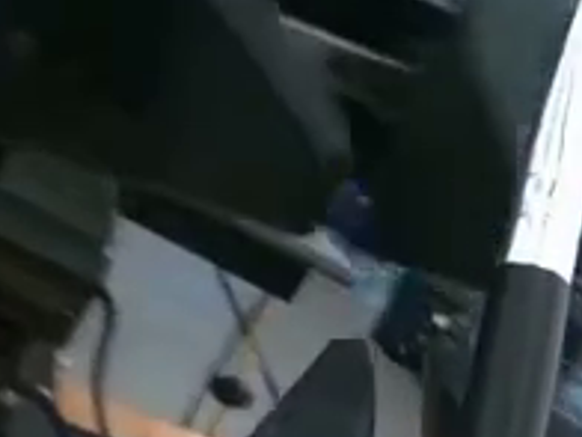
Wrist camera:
The range from the camera to the point at (96, 40) is 157 mm.
Of the point at (120, 420) and the point at (111, 28), the one nearer the lens is the point at (111, 28).
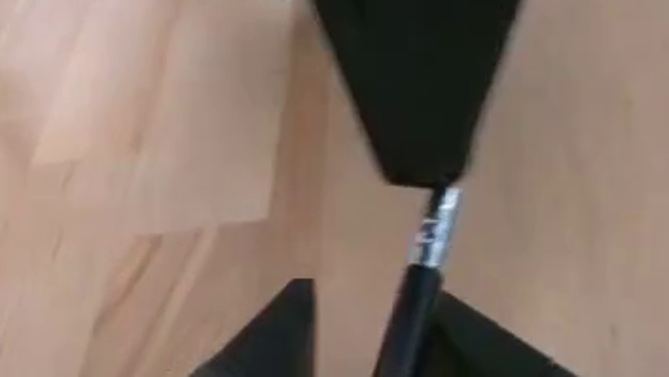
The range from the camera to the point at (97, 144) is 206 mm.
Of the point at (495, 336) and the point at (541, 89), the one nearer the lens is the point at (495, 336).
